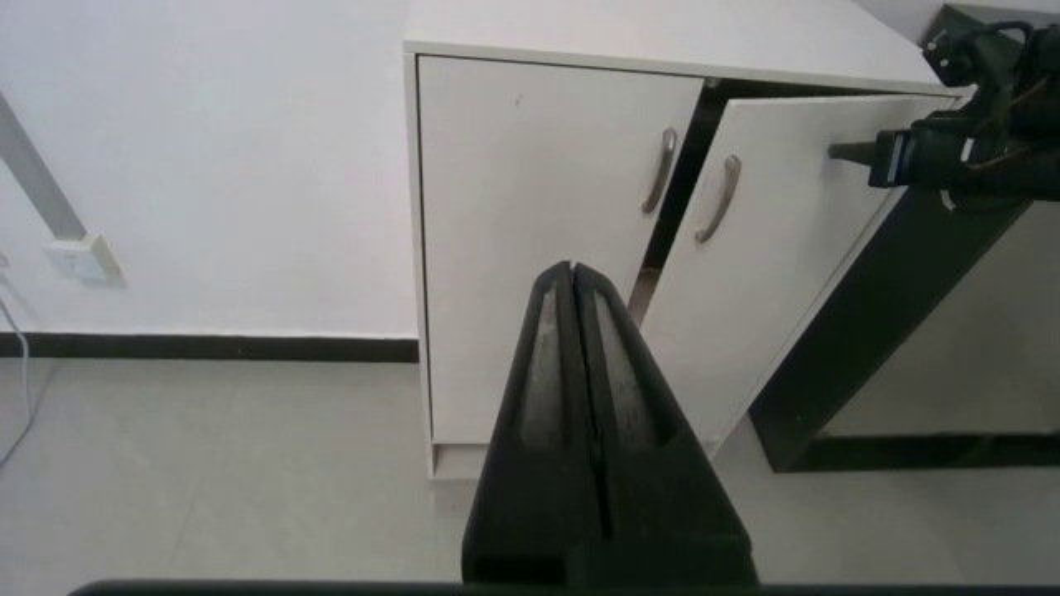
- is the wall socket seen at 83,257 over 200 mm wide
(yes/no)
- no
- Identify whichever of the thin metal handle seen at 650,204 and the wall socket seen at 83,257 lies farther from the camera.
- the wall socket
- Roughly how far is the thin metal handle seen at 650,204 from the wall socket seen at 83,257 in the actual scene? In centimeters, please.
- approximately 101.8 cm
